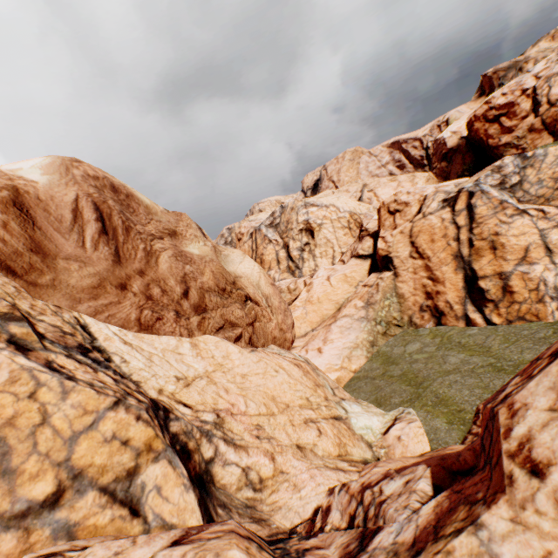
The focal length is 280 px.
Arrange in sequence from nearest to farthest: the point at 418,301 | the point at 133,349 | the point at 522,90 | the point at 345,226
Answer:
the point at 133,349
the point at 418,301
the point at 345,226
the point at 522,90

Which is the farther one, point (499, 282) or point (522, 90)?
point (522, 90)

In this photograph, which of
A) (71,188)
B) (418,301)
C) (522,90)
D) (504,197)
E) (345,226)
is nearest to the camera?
(71,188)

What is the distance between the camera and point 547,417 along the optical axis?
2.09m

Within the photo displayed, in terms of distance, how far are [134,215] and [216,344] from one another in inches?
252

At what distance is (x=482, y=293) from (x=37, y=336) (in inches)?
679

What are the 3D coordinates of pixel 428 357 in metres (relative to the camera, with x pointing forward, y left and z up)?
(13.30, -7.13, -3.72)

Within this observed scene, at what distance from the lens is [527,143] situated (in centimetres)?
4316

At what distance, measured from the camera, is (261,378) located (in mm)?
10117

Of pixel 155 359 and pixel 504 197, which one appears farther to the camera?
pixel 504 197

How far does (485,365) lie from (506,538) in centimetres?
1121

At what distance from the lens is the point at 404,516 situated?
271 cm

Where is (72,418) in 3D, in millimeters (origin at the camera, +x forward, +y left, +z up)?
(4461, 3297, -2223)

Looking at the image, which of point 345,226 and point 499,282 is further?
point 345,226

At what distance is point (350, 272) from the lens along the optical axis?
22391mm

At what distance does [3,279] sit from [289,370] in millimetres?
9181

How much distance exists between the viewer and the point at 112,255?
9320 mm

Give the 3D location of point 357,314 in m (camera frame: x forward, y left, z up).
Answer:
(17.73, -5.02, -2.24)

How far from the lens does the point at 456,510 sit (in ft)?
7.41

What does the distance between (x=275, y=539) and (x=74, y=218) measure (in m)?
9.82

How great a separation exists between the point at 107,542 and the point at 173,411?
381 centimetres

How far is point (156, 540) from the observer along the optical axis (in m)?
2.82

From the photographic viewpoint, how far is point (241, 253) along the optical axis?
18062 mm
